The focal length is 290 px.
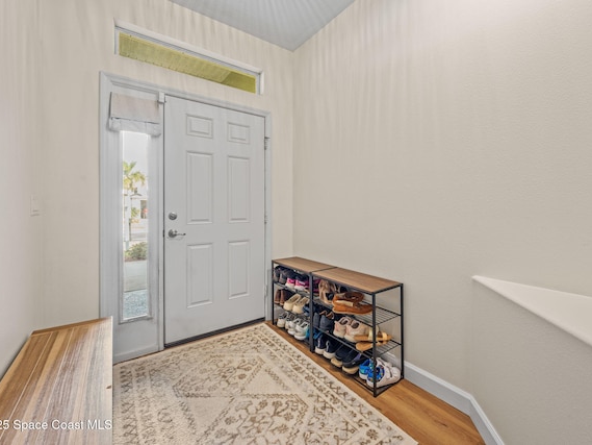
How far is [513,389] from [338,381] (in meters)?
1.03

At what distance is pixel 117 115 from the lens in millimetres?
2142

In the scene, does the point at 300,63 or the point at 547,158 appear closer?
the point at 547,158

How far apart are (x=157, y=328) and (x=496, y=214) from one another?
251 centimetres

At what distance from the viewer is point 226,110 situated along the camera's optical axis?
2.66 meters

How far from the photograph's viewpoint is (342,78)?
2.43 meters

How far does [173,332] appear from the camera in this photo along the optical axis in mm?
2429

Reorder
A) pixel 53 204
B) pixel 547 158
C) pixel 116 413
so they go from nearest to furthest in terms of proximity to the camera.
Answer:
pixel 547 158
pixel 116 413
pixel 53 204

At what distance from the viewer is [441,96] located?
172cm

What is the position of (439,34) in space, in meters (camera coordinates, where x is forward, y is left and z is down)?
(1.74, -0.88, -1.15)

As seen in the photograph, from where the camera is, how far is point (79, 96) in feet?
6.69

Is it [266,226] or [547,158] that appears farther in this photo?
[266,226]

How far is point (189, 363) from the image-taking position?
2.15m

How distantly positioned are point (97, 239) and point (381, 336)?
7.06ft

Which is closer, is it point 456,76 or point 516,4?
point 516,4

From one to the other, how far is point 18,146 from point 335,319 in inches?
85.9

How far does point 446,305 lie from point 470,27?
1.60 metres

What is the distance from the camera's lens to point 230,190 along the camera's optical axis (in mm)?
2706

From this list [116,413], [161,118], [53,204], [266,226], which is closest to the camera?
[116,413]

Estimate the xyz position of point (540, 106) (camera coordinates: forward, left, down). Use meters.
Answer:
(1.31, -1.15, -0.54)

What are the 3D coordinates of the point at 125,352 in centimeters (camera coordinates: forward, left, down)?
(224, 131, 100)

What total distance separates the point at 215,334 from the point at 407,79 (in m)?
2.57

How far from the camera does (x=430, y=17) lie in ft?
5.85
